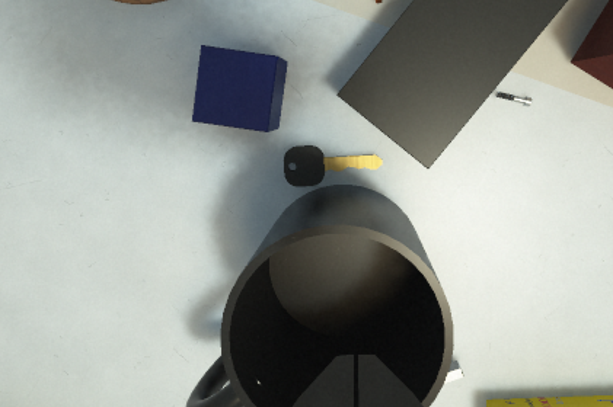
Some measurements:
### Is the gripper more to the left than the block near 487,3 is? Return a boolean.
true

### So how far away from us is the key in this picture? Measure in millimeters.
249 millimeters.

### What distance along the pointing axis separates the jaws from the bolt near 513,98? Measure in millimeters.
Close to 133 millimeters.

### Shift the hand to face the bolt near 513,98: how much over and up or down? Measure in millimeters.
Approximately 76 millimeters right and 65 millimeters up.

### The point at 22,156, the point at 273,287: which is nearer to the fingertips?
the point at 273,287

